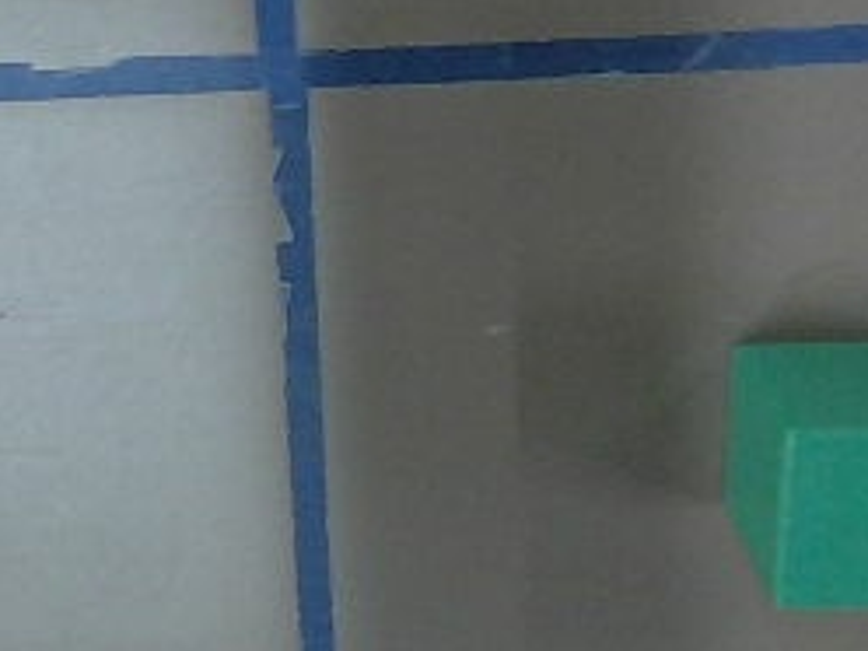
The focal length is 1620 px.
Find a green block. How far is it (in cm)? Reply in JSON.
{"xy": [859, 484], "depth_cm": 38.3}
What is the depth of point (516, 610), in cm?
45.4
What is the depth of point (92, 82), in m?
0.409
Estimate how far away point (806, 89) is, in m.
0.405
